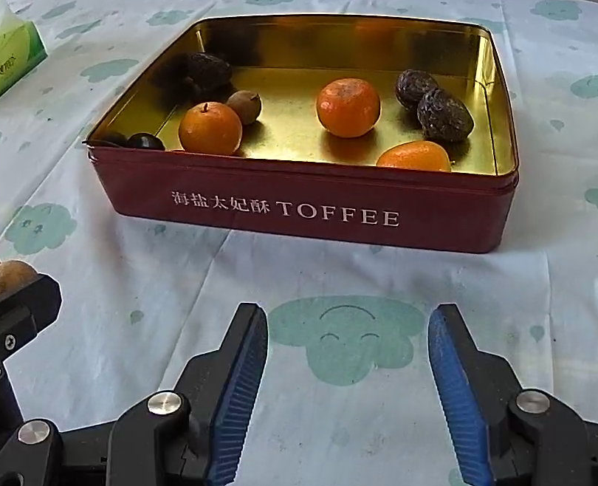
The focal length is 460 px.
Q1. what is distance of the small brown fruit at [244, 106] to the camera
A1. about 0.299 m

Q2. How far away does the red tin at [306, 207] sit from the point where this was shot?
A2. about 0.224 m

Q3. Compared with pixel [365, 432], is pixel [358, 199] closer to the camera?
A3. no

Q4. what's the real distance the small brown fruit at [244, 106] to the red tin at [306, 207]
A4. about 0.113 m

